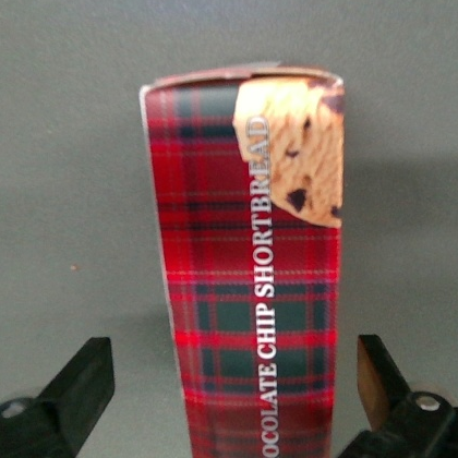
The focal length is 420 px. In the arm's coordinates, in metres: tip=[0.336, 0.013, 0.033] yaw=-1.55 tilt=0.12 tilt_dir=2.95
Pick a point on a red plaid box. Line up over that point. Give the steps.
Red plaid box: pixel (250, 263)
Spot straight below the gripper: (231, 337)
Offset right in the image: about 0.010 m
Offset up in the image: about 0.047 m
Image right, in the arm's axes = (cos(yaw), sin(yaw)) = (cos(-1.55), sin(-1.55)) = (0.021, -1.000)
Image up, in the arm's axes = (-sin(yaw), cos(yaw)) = (1.000, 0.021)
Move = offset right * image right + offset up * image up = 0.010 * (0.021, -1.000) + 0.047 * (1.000, 0.021) = (0.047, -0.009) m
New position = tip + move = (0.336, 0.013) + (0.047, -0.009) = (0.383, 0.004) m
Length of the move = sqrt(0.047^2 + (-0.009)^2) = 0.048 m
Lined up to begin with (within 0.02 m)? 0.048 >= 0.02, so no
